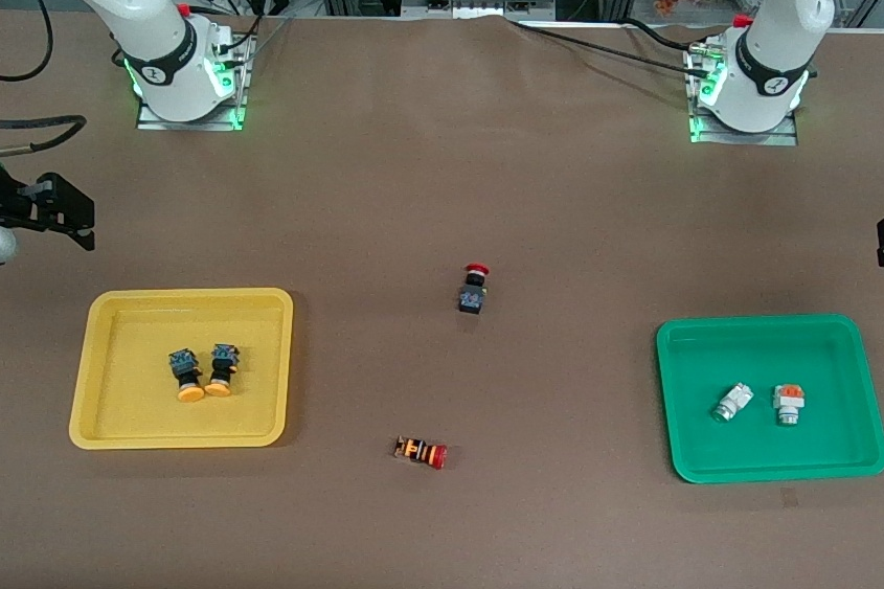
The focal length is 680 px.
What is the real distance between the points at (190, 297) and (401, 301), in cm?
34.6
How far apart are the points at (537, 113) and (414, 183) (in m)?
0.265
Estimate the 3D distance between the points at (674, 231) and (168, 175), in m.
0.901
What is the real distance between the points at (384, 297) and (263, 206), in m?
0.280
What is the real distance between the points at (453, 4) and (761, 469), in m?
1.810
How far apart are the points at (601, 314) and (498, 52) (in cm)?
55.2
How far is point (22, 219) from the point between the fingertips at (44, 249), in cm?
8.5
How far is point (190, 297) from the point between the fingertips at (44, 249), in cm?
42.9
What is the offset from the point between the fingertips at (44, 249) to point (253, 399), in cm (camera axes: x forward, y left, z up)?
38.8, -9.6, -17.3
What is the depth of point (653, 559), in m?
1.009
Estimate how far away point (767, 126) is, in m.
1.245
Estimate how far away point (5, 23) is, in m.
1.330
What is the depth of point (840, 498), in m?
1.041
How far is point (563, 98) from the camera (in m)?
1.258
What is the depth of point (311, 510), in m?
1.033
